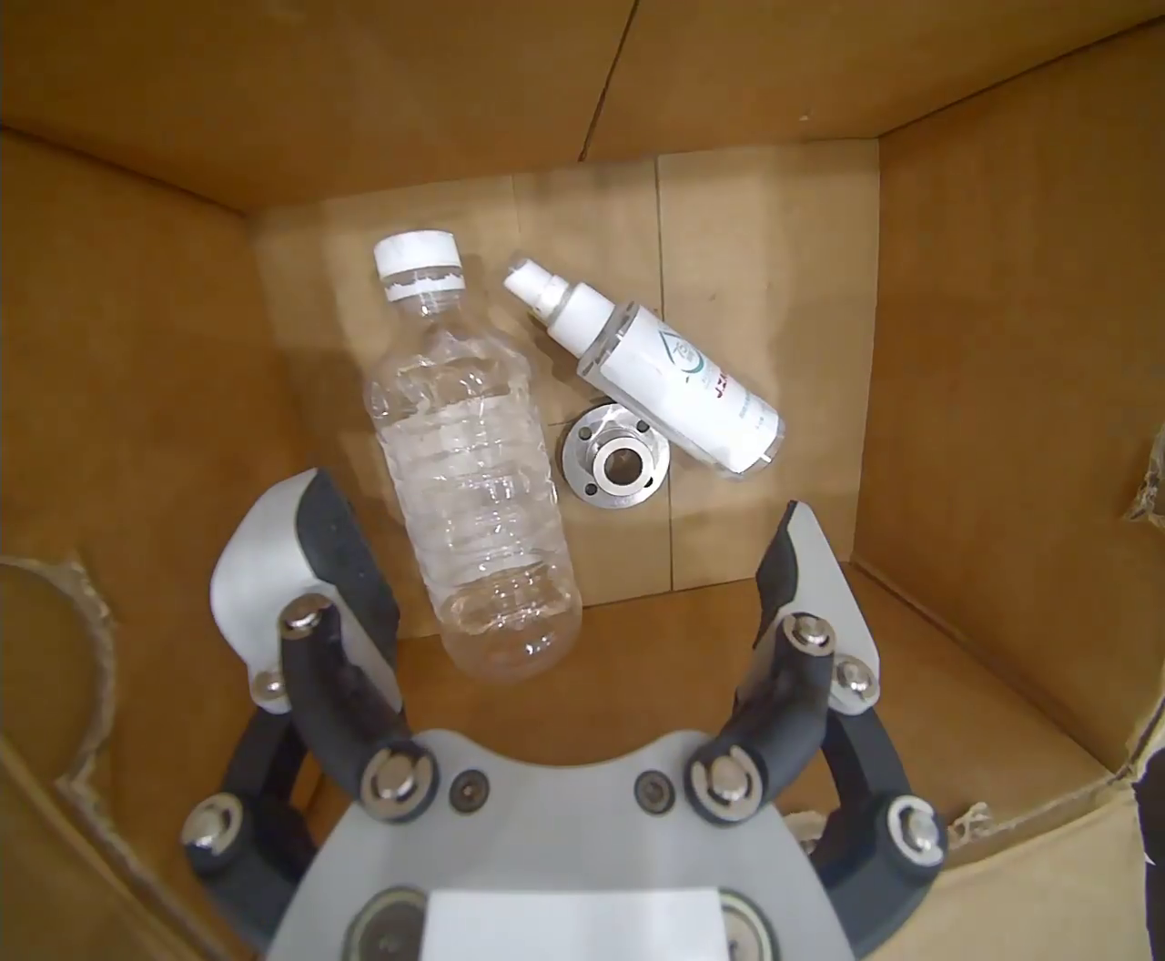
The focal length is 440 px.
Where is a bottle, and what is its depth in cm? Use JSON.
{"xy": [649, 369], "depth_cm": 18.2}
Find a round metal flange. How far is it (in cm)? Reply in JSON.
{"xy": [616, 459], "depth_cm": 22.1}
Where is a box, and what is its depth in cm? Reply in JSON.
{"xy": [944, 298], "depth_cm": 18.7}
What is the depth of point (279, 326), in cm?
19.6
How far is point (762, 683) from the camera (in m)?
0.077
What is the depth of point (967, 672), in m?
0.172
